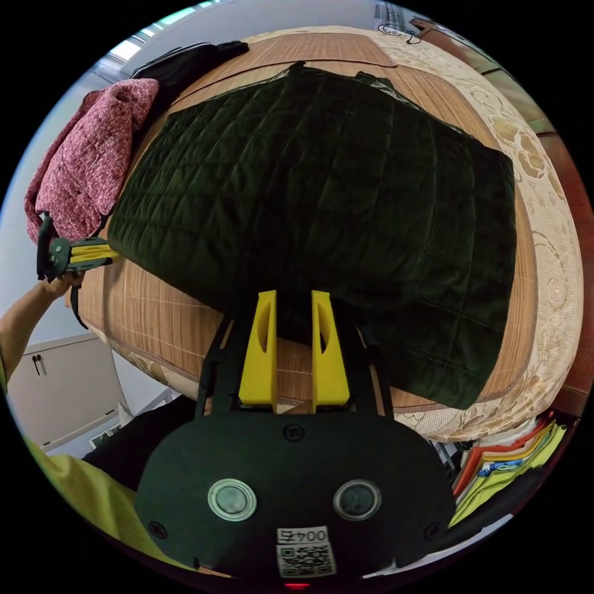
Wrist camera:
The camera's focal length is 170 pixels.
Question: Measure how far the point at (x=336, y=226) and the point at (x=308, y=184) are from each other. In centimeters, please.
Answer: 5.3 centimeters.

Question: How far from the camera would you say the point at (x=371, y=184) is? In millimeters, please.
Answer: 134 millimeters.

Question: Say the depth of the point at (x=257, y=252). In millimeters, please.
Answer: 156 millimeters.

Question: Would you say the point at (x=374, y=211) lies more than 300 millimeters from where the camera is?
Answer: No.

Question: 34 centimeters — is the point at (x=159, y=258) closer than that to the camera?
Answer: Yes.

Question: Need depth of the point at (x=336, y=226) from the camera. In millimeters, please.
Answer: 143 millimeters.

